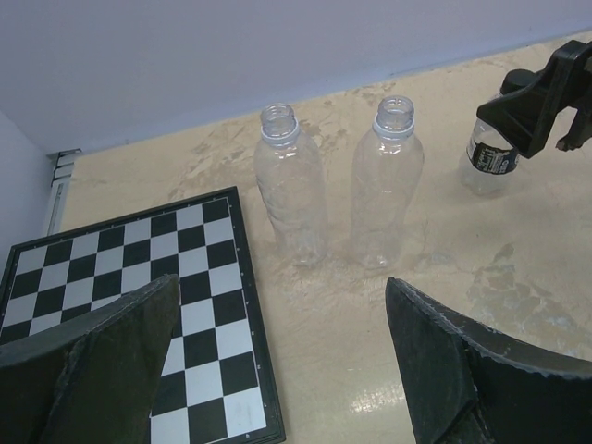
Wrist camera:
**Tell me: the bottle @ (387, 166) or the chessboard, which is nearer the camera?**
bottle

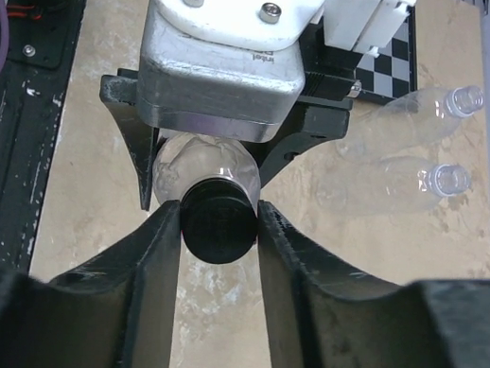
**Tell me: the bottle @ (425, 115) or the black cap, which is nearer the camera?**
black cap

